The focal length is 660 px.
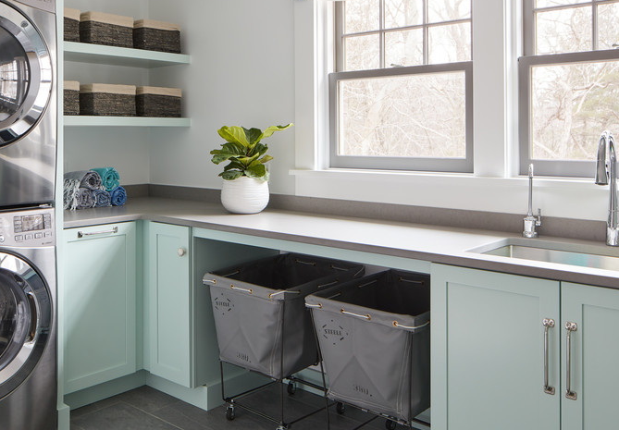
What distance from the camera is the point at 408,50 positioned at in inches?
124

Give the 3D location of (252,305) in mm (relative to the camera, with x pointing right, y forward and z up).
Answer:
(-248, 2830, -387)

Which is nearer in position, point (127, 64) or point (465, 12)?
point (465, 12)

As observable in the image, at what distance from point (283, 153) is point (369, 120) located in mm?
501

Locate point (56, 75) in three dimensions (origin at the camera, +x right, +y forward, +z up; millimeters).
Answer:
(-1053, 2644, 582)

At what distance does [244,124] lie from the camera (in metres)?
3.66

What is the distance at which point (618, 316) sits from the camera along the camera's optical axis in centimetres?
193

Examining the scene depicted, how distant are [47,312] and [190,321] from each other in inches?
26.1

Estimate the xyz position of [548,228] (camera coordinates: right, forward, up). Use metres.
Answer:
(0.93, 2.67, -0.05)

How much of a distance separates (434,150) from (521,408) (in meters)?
1.35

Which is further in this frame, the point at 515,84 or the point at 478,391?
the point at 515,84

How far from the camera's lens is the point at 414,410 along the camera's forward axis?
8.06 ft

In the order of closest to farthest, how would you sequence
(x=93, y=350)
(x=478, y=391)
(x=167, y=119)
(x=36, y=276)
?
(x=478, y=391) < (x=36, y=276) < (x=93, y=350) < (x=167, y=119)

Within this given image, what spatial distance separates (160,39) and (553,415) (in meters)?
2.82

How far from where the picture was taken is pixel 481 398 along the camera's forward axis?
2.20 meters

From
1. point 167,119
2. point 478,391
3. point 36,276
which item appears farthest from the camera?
point 167,119

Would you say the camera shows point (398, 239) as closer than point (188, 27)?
Yes

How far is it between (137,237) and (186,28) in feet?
4.67

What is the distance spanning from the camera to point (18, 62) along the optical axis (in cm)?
248

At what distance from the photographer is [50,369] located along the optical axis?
2.71 meters

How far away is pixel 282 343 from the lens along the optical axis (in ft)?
9.21

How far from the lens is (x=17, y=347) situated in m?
2.60

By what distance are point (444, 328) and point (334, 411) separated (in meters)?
1.13
